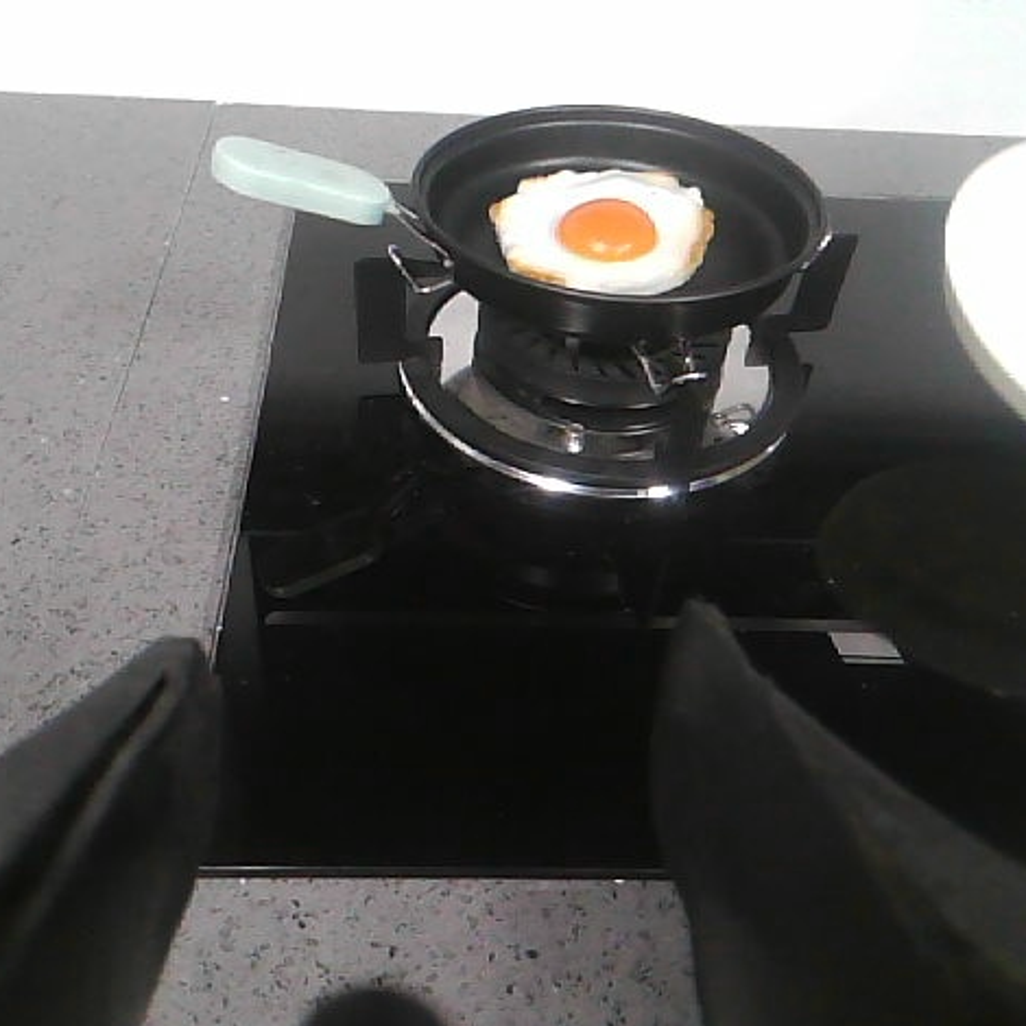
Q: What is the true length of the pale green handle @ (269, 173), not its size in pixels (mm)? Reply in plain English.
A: Estimated 65 mm.
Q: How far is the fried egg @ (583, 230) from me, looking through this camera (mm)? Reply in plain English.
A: Roughly 429 mm.
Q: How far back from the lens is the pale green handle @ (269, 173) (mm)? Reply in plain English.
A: Depth: 374 mm.
